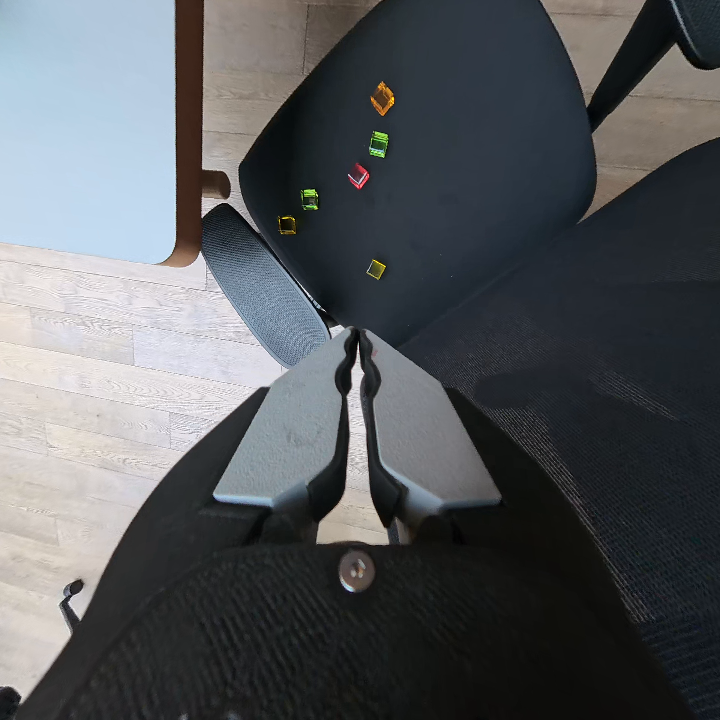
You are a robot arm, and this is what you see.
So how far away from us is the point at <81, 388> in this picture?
It's roughly 1.249 m from the lens.
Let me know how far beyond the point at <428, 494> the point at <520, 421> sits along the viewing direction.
0.143 m, approximately.
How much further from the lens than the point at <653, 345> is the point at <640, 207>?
By about 0.096 m.
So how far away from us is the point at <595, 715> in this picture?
Roughly 0.037 m from the viewpoint.
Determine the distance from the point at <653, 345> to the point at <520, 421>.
About 0.095 m, straight-line.
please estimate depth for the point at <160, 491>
The depth is 0.066 m.
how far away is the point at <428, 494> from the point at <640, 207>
~0.383 m
